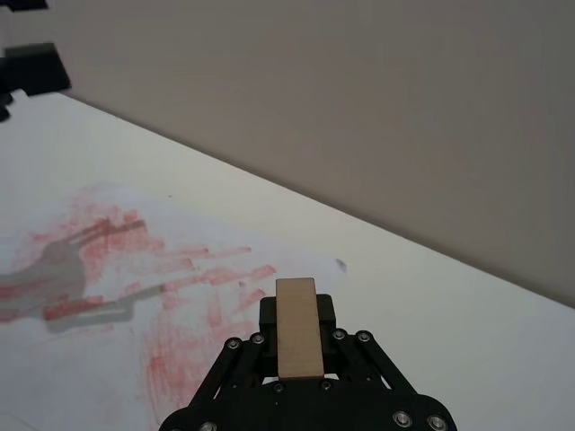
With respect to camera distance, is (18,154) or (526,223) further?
(18,154)

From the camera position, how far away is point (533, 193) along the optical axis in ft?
0.879

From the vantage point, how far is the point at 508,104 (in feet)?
0.795

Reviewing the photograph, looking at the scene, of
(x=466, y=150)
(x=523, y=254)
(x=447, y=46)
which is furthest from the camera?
(x=523, y=254)

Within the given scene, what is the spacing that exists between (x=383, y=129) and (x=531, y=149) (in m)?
0.112

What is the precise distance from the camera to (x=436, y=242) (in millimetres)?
347

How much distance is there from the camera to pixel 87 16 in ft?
1.386

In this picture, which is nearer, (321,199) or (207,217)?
(207,217)

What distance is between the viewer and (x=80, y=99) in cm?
53.3

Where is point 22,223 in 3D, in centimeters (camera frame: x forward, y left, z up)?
(33.5, 25.3, -0.7)

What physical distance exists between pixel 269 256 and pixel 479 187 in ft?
0.618

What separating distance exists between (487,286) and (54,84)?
0.339 m

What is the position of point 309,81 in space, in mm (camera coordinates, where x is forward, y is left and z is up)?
(324, -21, 124)

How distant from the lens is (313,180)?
39.3cm

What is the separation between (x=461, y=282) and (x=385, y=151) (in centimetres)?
13.4

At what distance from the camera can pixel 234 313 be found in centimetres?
27.9

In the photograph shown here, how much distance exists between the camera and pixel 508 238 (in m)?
0.302
